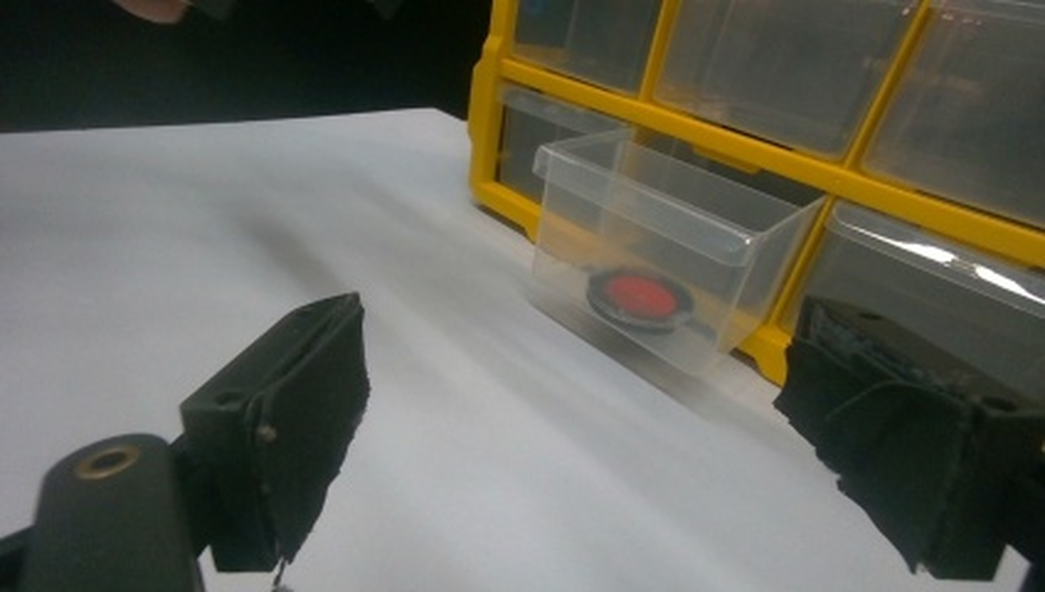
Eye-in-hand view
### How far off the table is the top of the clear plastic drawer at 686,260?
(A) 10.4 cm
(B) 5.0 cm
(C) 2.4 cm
A

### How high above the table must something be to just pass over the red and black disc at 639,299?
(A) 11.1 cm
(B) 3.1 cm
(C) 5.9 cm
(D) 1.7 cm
C

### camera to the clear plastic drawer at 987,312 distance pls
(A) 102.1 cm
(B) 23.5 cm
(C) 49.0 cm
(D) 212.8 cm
B

